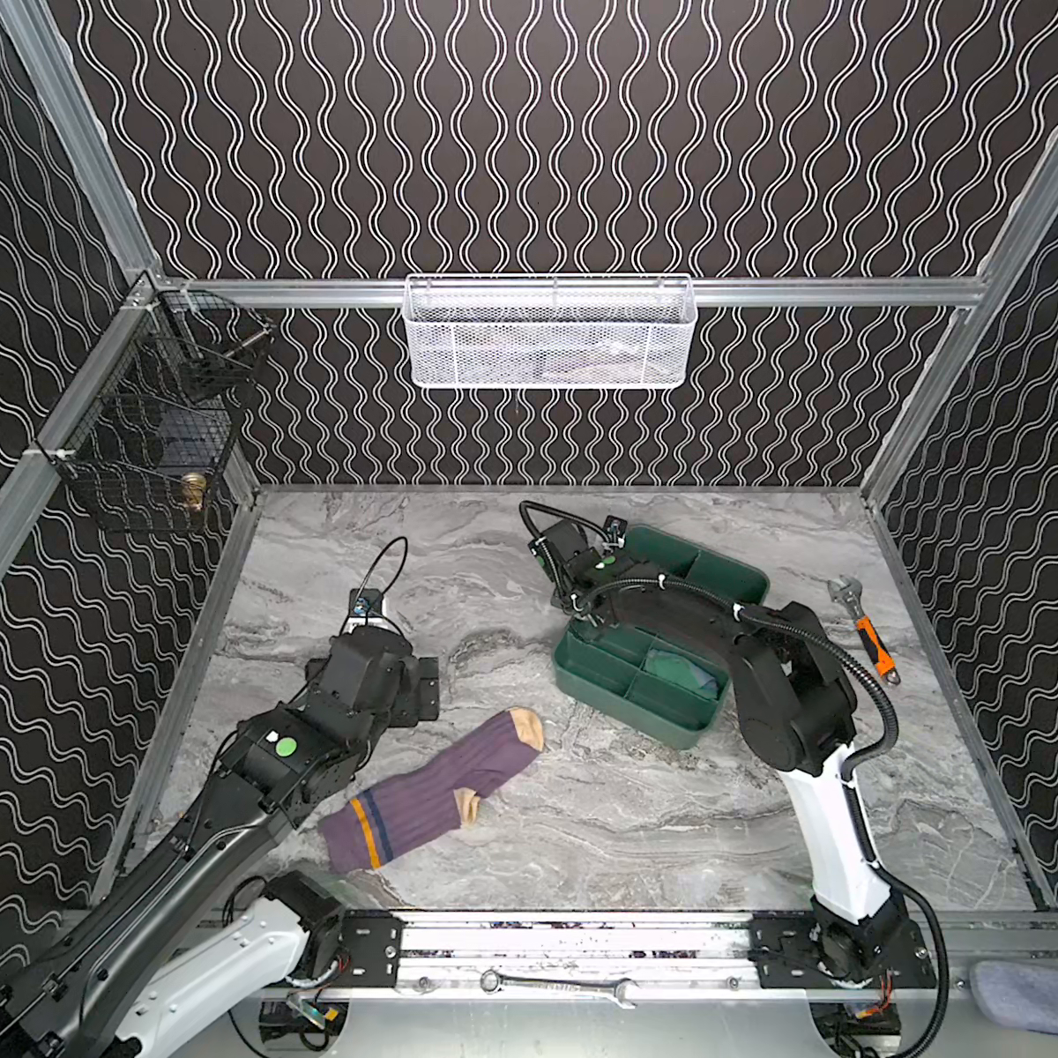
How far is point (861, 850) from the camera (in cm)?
62.9
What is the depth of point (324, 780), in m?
0.516
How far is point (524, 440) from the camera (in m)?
1.196
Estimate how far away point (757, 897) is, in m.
0.806
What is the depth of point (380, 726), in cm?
61.5
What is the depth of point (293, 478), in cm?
125.8
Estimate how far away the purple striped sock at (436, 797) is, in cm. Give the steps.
Physical span ~ 31.2 cm
Edges: (328, 857), (543, 737)
Apparent span = sqrt((543 - 328)**2 + (857 - 737)**2) = 246 px
Focal length ~ 660 px
Distance = focal length * physical span / apparent span = 660 * 31.2 / 246 = 83.7 cm
